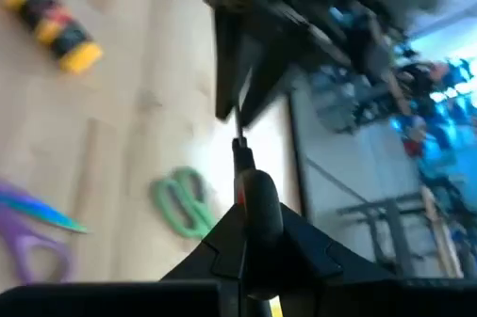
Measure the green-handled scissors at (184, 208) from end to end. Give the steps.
Actual size ≈ 7.6 cm
Endpoints: (173, 172), (193, 237)
Size in pixels = √((193 − 173)² + (237 − 172)²) = 68 px
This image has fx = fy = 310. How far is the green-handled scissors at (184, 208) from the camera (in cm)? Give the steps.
Distance from the camera = focal length × actual size ÷ size in pixels = 310 × 7.6 ÷ 68 = 34.6 cm
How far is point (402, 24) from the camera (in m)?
0.163
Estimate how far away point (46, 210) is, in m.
0.233
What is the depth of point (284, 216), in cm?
9.5
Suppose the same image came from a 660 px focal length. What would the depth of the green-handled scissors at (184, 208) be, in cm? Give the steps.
Distance from the camera = focal length × actual size ÷ size in pixels = 660 × 7.6 ÷ 68 = 73.8 cm
